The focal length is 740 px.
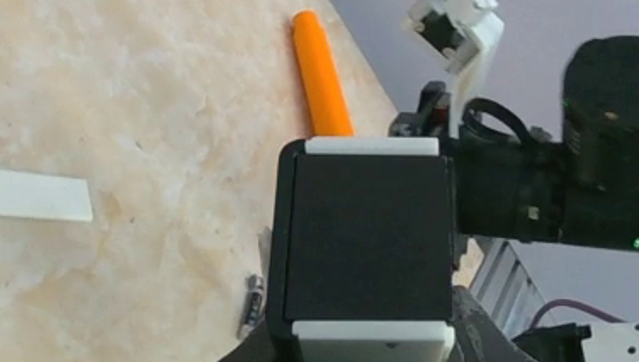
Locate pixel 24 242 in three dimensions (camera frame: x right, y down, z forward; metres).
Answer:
(-0.166, 0.035, 0.428)

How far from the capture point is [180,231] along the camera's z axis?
20.50 inches

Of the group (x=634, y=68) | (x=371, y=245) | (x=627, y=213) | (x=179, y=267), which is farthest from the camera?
(x=179, y=267)

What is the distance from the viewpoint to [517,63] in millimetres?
818

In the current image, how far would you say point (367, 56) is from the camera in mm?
890

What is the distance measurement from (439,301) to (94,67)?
1.557ft

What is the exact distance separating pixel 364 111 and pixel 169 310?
0.374 meters

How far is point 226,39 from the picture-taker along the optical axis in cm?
65.4

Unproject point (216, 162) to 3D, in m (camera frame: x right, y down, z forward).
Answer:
(-0.078, -0.014, 0.578)

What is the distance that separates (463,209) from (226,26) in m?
0.346

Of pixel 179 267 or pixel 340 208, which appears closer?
pixel 340 208

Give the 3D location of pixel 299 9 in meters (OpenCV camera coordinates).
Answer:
(-0.019, -0.178, 0.773)

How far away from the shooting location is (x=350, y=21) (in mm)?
884

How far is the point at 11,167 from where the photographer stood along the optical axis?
17.39 inches

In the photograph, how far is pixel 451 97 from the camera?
1.271ft

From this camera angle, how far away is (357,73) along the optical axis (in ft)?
2.657

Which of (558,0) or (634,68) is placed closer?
(634,68)

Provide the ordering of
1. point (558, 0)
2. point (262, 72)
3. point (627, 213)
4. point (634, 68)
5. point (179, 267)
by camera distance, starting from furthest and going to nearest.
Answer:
point (558, 0) → point (262, 72) → point (179, 267) → point (627, 213) → point (634, 68)

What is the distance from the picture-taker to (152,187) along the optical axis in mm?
518

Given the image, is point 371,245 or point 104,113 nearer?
point 371,245

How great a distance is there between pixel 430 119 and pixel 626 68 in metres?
0.107

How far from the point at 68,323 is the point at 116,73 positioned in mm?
192

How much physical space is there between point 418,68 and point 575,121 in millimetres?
554
